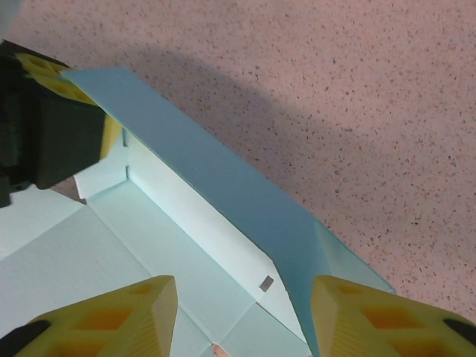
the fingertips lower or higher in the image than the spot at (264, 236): Lower
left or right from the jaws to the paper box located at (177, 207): Left
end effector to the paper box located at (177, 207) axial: 118 millimetres
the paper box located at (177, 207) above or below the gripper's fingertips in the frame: Above
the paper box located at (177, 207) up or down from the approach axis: Down
